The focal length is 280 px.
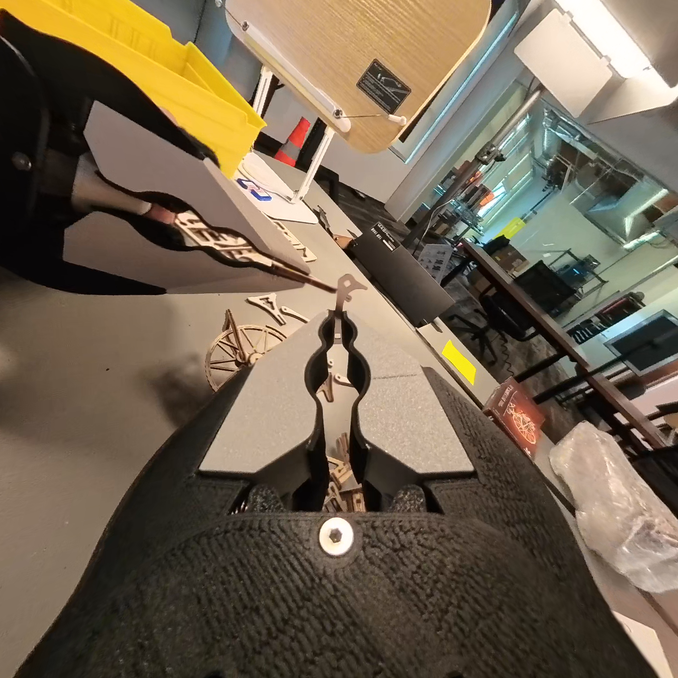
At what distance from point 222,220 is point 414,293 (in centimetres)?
52.6

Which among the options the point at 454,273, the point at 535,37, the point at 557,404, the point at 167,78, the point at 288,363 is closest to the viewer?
the point at 288,363

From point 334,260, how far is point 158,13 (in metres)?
2.694

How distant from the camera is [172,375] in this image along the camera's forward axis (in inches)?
7.72

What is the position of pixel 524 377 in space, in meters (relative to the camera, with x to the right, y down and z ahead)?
(1.526, 0.319, 2.344)

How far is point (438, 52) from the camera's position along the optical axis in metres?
0.375

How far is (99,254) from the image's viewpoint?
0.122 meters

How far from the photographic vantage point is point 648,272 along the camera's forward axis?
4515mm

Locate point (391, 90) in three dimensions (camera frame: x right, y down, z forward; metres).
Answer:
(0.073, -0.344, 0.394)

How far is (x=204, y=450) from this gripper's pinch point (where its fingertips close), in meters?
0.099

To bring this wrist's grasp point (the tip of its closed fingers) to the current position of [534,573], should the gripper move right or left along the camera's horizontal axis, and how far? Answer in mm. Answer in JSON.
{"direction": "right", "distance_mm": 32}

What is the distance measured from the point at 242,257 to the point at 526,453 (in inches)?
18.49

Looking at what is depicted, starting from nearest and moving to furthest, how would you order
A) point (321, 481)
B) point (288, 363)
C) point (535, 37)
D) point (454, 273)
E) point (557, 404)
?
point (288, 363), point (321, 481), point (535, 37), point (454, 273), point (557, 404)

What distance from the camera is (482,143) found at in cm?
495.0

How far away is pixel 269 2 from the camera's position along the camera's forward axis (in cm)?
41.2

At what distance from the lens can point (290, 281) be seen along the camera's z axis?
0.467ft

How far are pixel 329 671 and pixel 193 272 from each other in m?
0.135

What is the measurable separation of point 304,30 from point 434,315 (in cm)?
49.8

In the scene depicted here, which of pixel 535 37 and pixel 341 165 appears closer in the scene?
pixel 535 37

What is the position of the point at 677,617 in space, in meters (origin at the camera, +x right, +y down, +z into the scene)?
(0.482, 0.397, 0.406)

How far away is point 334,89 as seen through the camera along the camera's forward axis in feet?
1.345

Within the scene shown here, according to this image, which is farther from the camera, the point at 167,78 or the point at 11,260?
the point at 167,78

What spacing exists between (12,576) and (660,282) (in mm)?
7141

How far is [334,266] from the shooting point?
0.480 meters

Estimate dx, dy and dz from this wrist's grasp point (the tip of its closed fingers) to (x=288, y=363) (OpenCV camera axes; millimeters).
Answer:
(-17, 22, -55)

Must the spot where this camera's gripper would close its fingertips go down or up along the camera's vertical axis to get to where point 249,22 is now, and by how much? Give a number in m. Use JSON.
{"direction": "up", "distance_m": 0.433}

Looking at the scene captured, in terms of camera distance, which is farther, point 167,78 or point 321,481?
point 167,78
